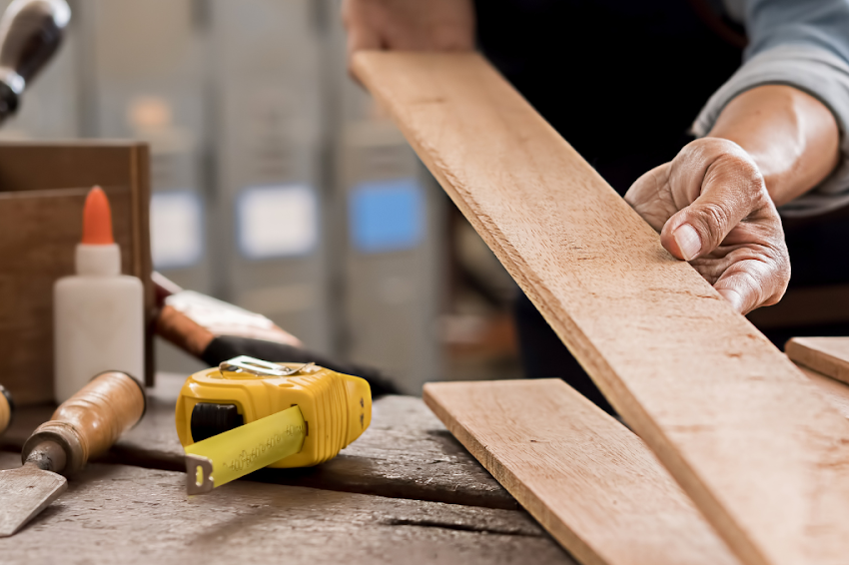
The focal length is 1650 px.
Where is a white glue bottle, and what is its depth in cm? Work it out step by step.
Position in the image: (97, 309)
Endpoints: (91, 379), (102, 190)
Size in pixels = sqrt((102 - 91)**2 + (379 - 190)**2) = 189 px
Actual size ~ 12.0 cm
Depth = focal length * actual size / size in pixels = 1650 * 12.0 / 189 = 104.8 cm
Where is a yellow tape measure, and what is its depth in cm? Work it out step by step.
Position in the image: (267, 418)
Endpoints: (177, 434), (369, 398)
Size in pixels = sqrt((369 - 177)**2 + (434 - 398)**2) = 195 px
Actual size ~ 9.9 cm
Depth = focal length * actual size / size in pixels = 1650 * 9.9 / 195 = 83.8 cm
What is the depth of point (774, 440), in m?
0.68
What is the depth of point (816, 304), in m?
1.27
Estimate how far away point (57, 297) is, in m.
1.03
